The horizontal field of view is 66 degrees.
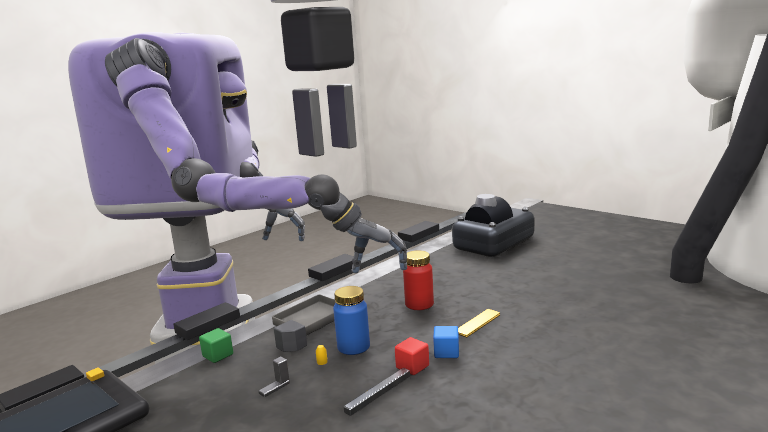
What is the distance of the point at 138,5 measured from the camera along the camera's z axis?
12.310ft

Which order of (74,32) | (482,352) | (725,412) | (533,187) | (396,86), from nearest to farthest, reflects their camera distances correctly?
(725,412) < (482,352) < (74,32) < (533,187) < (396,86)

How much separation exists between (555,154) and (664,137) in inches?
28.83

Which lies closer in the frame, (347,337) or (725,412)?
(725,412)

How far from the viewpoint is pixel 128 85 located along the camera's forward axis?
126.7cm

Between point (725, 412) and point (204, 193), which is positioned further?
point (204, 193)

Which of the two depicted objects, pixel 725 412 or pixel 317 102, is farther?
pixel 317 102

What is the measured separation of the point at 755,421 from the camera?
0.94 m

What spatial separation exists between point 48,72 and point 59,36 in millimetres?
221

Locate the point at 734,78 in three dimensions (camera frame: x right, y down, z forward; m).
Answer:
(0.922, -0.362, 1.554)

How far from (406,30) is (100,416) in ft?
13.73

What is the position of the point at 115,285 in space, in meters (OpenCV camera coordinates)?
(-1.714, 0.444, 3.773)

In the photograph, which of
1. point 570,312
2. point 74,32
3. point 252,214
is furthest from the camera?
point 252,214

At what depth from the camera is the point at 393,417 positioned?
3.334ft

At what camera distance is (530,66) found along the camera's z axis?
4.06 metres

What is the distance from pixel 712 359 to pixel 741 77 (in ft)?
2.69

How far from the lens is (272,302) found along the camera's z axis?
4.910 feet

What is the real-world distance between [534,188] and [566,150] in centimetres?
38.4

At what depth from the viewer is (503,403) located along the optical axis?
1.03 metres

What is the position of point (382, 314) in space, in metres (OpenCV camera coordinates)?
(-0.004, 0.233, 1.395)

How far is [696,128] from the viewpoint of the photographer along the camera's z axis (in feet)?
11.28

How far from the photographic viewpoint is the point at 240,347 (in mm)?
1288

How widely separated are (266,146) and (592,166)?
2419 millimetres
